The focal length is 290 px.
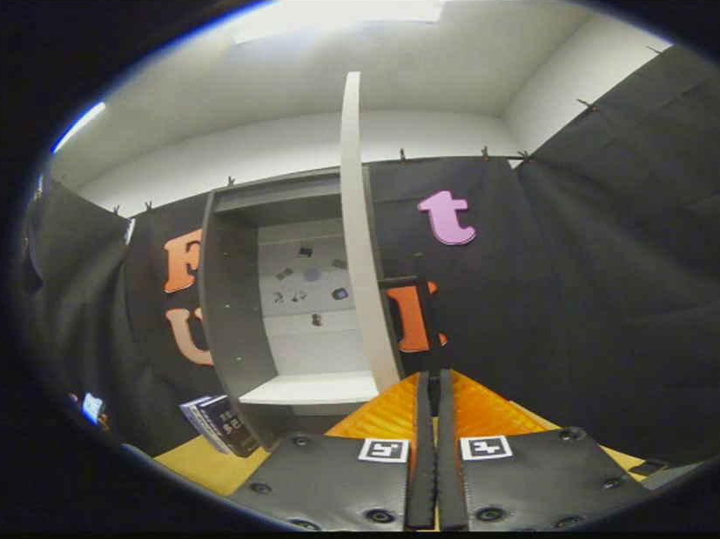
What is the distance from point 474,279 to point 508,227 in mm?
323

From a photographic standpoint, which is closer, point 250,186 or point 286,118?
point 250,186

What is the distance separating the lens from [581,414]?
74.8 centimetres

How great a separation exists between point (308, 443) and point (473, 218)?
1.182 m

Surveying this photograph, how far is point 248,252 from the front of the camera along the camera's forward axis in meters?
0.803

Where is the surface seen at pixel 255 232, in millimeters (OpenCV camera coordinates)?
(-334, -131, 852)

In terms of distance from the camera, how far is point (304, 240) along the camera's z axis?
0.874 metres

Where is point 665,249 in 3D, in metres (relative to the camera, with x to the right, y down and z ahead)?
(0.899, -0.083, 0.481)

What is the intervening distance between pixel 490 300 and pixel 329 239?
650mm

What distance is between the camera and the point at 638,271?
59.0cm

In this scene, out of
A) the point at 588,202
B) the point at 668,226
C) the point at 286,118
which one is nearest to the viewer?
the point at 668,226

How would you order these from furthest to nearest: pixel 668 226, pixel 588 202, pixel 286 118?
pixel 286 118, pixel 588 202, pixel 668 226

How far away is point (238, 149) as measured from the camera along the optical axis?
2.088 metres

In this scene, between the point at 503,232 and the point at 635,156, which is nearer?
the point at 635,156

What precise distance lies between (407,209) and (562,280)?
28.45 inches

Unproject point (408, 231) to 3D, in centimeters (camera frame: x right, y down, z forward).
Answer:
(18.9, -17.3, 110.6)

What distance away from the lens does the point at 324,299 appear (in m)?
0.843

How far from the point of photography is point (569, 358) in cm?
86.2

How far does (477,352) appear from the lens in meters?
0.956

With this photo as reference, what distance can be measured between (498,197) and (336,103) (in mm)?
1808

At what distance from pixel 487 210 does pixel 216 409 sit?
1314mm

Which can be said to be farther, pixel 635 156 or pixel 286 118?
pixel 286 118

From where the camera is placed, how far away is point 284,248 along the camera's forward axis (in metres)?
0.871
